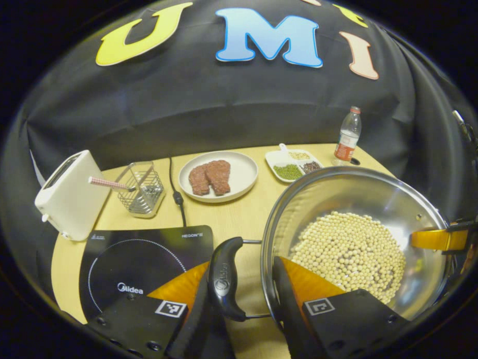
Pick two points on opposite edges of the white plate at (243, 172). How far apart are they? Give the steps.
Actual span ≈ 22.2 cm
Edge pixels: (178, 179), (257, 174)
Span in pixels = √((257 - 178)² + (179 - 174)²) = 79 px
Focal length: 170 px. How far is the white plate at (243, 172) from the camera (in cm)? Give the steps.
Distance = focal length × actual span / span in pixels = 170 × 22.2 / 79 = 47.8 cm
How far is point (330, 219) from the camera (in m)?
0.221
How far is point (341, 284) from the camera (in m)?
0.145
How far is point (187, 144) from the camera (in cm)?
53.8
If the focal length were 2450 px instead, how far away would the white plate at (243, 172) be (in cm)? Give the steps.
Distance = focal length × actual span / span in pixels = 2450 × 22.2 / 79 = 688.5 cm
